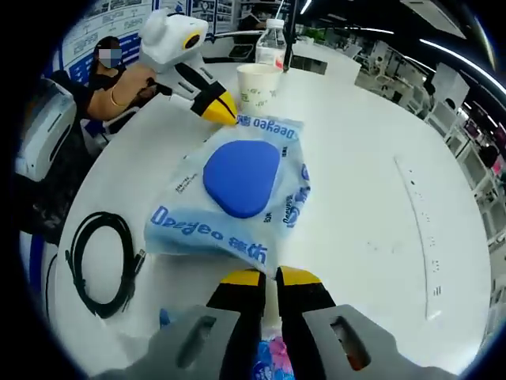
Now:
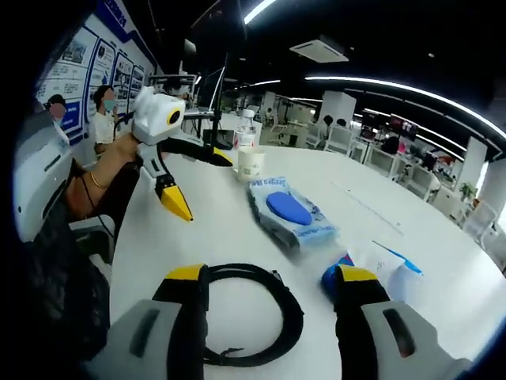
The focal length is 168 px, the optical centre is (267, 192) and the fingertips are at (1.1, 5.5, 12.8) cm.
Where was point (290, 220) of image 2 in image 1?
[210, 193]
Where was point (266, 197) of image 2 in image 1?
[224, 143]
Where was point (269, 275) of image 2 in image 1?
[131, 248]
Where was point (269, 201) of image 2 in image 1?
[220, 150]
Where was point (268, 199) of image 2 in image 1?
[222, 147]
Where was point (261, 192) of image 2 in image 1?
[226, 135]
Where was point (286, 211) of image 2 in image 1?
[221, 176]
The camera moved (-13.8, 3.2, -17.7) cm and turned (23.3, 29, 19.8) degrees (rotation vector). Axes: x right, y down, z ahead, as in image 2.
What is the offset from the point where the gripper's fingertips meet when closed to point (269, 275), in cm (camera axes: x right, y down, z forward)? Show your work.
Match in image 1: (131, 248)
Lens distortion: too large to triangulate
Depth by eye ≈ 18.5 cm
Right of the camera ≈ 0.3 cm
Down from the camera ≈ 10.0 cm
Offset = (right, down, depth) - fingertips = (0.3, 10.0, 18.5) - (1.1, 5.5, 12.8) = (-0.8, 4.5, 5.7) cm
Is that point where the fingertips would close? no
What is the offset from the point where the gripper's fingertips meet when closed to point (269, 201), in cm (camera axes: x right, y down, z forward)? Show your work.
Match in image 1: (220, 150)
Lens distortion: small
With the camera's turn undone = (220, 150) rotated by (-23.3, -29, -19.8) degrees = (98, 262)
Disparity in x = 98 - 269 = -171 px
Pixels from centre = 98 - 267 = -169 px
Depth = (focal length · move right - pixels from centre · move ahead) / disparity = (168 · (-13.8) - (-169) · (-17.7)) / (-171) = (-2318.4 - 2991.3) / (-171) = -5309.7 / (-171) = 31.1 cm
Right of the camera = (x - centre x) · depth / focal length = (269 - 267) · 31.1 / 168 = 0.4 cm
Down from the camera = (y - centre y) · depth / focal length = (201 - 192) · 31.1 / 168 = 1.7 cm
Offset = (right, down, depth) - fingertips = (0.4, 1.7, 31.1) - (1.1, 5.5, 12.8) = (-0.7, -3.8, 18.3) cm
Is that point where the fingertips would close? no
